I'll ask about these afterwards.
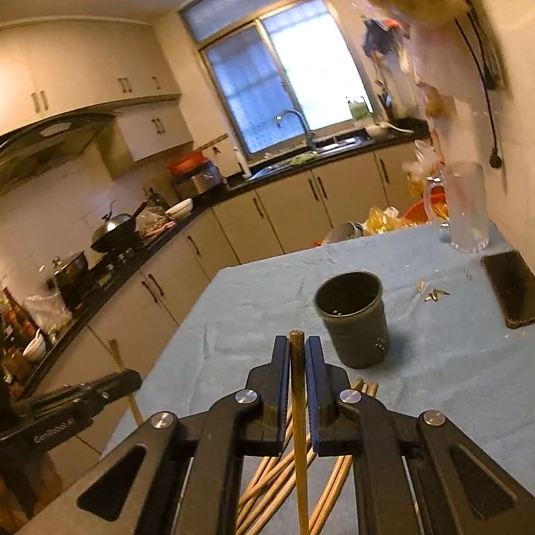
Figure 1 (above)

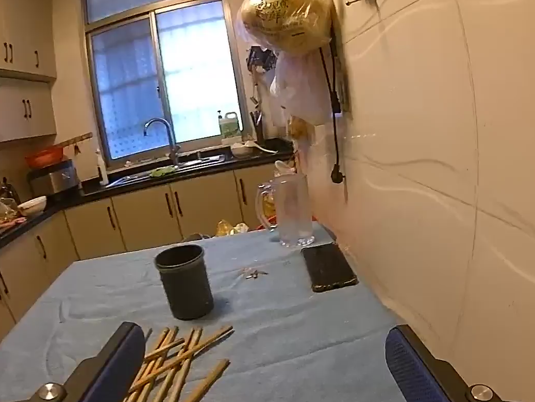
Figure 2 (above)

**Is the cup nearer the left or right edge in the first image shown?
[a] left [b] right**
b

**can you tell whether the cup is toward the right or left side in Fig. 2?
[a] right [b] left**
b

